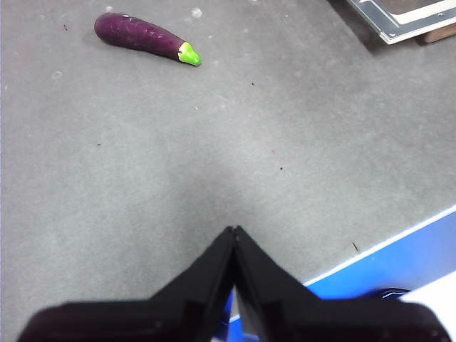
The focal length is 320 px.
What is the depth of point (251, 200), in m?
0.361
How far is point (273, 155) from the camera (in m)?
0.385
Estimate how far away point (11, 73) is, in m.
0.478
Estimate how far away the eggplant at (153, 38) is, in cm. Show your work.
Real span ≈ 15.3 cm
Opposite edges: (94, 23), (193, 48)
Span in pixels = √((193 - 94)² + (48 - 23)²) = 102 px
Distance = focal length · real span / span in pixels = 320 · 15.3 / 102 = 48.0 cm
